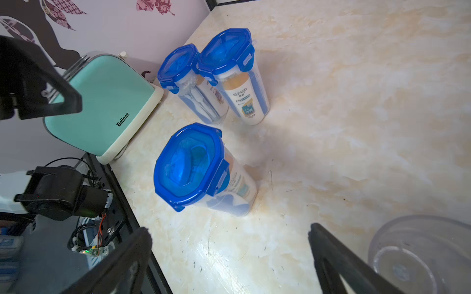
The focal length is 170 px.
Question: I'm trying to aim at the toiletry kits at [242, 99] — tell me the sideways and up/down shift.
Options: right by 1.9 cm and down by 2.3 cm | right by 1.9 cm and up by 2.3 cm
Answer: right by 1.9 cm and up by 2.3 cm

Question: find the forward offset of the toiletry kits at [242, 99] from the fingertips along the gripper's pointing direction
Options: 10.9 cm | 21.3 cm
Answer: 21.3 cm

